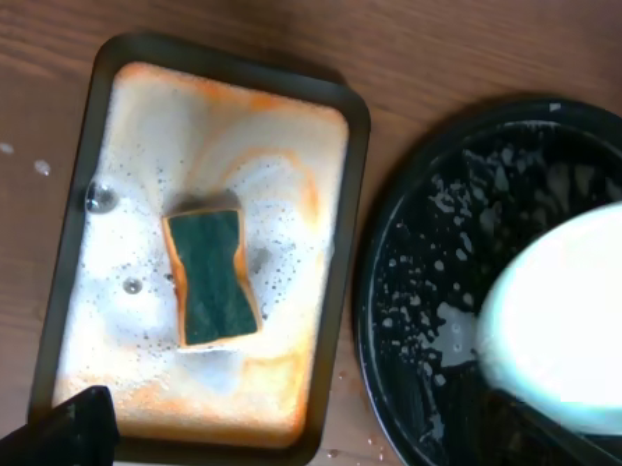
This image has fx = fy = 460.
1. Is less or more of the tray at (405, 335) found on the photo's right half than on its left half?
more
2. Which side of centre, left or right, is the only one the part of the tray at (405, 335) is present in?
right
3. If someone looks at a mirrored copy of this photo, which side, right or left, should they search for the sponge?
right
